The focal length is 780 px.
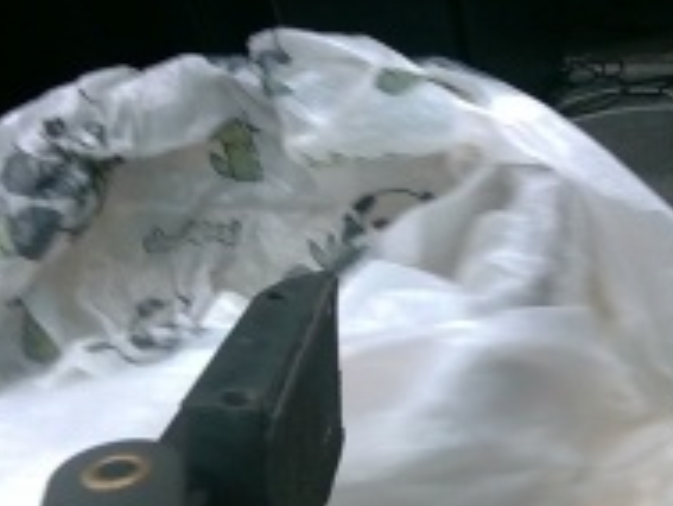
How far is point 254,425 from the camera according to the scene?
2.80 inches

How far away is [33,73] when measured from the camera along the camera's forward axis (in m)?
1.488

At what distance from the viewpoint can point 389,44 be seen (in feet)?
5.431

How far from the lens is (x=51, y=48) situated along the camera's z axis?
151.1 centimetres

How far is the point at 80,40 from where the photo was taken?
1554 millimetres

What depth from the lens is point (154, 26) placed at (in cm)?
166.3

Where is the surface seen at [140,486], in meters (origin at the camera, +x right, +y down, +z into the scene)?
(-0.016, 0.019, 0.066)

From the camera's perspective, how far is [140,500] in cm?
6.4

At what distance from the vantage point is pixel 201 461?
0.236 feet

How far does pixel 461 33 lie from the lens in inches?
63.92
